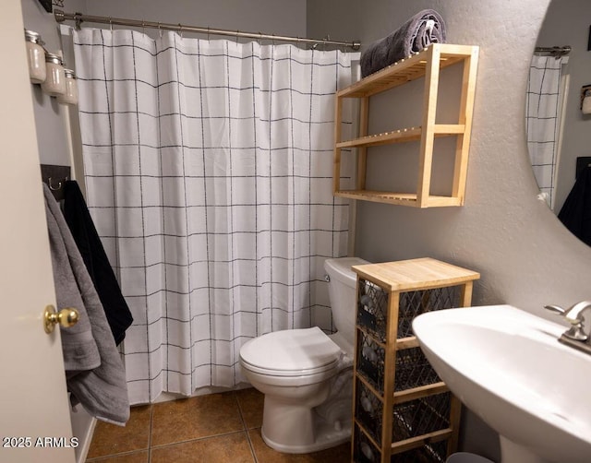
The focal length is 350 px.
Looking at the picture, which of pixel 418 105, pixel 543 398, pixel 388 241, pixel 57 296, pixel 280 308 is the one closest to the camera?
pixel 543 398

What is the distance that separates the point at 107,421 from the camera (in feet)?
4.13

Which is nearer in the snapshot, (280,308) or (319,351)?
(319,351)

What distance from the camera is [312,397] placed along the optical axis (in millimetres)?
1548

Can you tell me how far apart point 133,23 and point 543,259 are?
1.89 m

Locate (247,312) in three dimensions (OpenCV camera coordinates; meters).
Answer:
(-0.27, 0.46, 1.98)

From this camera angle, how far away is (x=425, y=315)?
1.01 m

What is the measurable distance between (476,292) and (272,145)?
1.20 metres

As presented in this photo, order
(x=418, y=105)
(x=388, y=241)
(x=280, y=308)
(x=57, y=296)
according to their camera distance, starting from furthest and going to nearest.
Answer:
(x=280, y=308) → (x=388, y=241) → (x=418, y=105) → (x=57, y=296)

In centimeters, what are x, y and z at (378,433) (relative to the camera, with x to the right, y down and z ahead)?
(30, 74, 127)

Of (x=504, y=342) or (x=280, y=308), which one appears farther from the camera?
(x=280, y=308)

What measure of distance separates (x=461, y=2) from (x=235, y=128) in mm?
1090

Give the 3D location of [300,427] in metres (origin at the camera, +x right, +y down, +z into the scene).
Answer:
(0.02, 0.90, 1.60)

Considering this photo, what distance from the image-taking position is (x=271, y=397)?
5.20ft

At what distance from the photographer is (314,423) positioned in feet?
5.62

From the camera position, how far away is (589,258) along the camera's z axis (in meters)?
0.89

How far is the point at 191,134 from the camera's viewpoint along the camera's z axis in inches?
69.4

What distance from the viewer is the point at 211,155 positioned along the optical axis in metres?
1.79

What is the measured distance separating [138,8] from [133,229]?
5.09 ft

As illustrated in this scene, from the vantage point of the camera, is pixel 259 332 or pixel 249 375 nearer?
pixel 249 375

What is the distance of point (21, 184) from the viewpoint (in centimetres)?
73

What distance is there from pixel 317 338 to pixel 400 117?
3.62ft

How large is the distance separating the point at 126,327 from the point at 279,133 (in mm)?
1211
